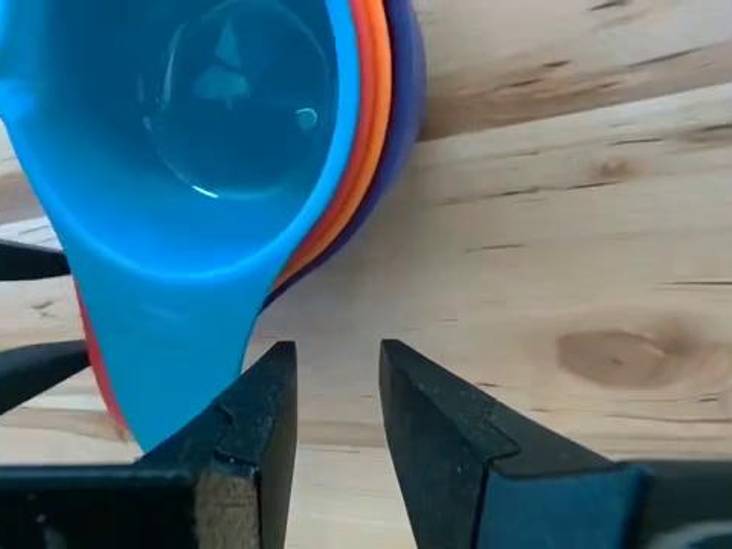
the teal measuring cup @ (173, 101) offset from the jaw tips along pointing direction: 1.7 inches
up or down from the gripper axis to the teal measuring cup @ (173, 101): up
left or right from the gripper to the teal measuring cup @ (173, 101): left
